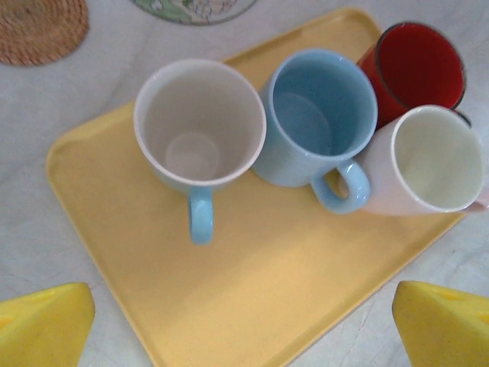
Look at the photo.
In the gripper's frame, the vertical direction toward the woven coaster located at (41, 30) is up.
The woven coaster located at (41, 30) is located 12.5 in from the end effector's fingertips.
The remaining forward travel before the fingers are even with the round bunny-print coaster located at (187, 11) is 11.6 in.
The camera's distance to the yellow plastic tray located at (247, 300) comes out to 10.6 in.
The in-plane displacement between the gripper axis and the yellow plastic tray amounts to 0.2 in right and 5.5 in down.
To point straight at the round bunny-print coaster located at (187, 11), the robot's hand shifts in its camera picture up.
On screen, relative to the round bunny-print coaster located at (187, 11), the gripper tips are lower.
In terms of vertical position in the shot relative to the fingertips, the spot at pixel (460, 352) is further down.
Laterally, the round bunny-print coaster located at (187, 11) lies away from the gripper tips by 2.2 in left.
